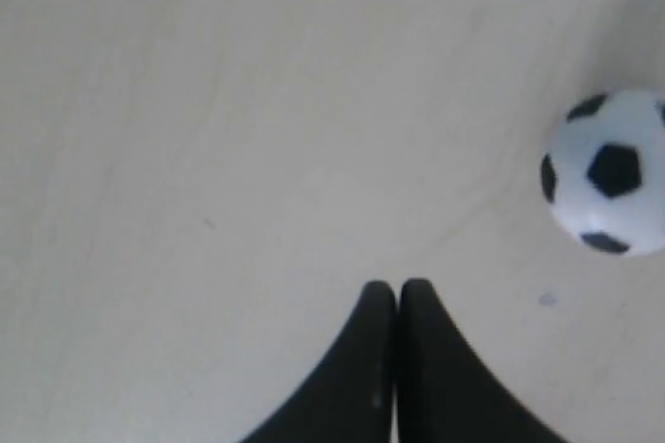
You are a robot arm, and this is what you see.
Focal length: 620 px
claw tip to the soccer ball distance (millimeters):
53
